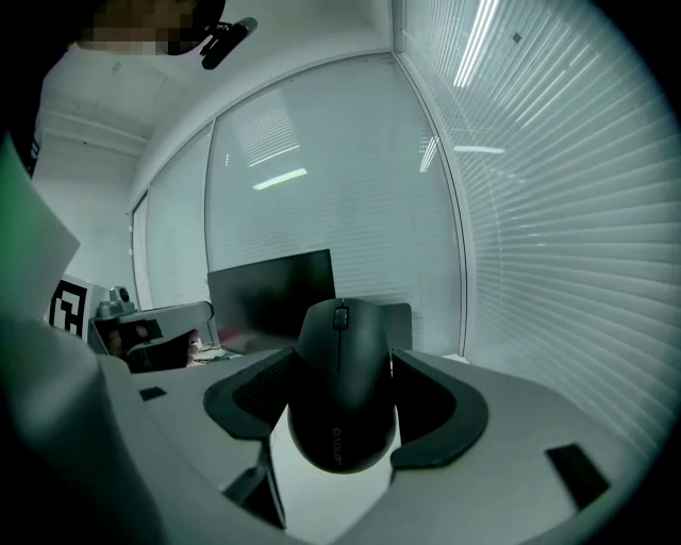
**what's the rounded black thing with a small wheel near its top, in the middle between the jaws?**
It's a computer mouse.

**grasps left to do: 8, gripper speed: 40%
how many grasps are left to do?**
There are 8 grasps left to do.

**The black computer mouse at pixel (341,396) from the surface at (197,294), distance?**
Roughly 1.22 m

**Depth reading at the surface at (367,358)?**
Roughly 0.09 m

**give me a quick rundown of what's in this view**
A wide fisheye view of a bright indoor room, with a black computer mouse between two dark gripper jaws in the foreground. Behind it are a dark monitor and large framed glass panels, with white slatted blinds on the right. Part of a person with a pixelated face shows at the top left, and a black and white square marker is on the left.

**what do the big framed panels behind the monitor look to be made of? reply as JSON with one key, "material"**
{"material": "glass"}

**Which is closer to where the photo was taken from, the surface at (197,294) or the surface at (382,296)?**
The surface at (382,296)

**From where this photo was taken, how far away is the black computer mouse at pixel (341,396)?**
Roughly 0.08 m

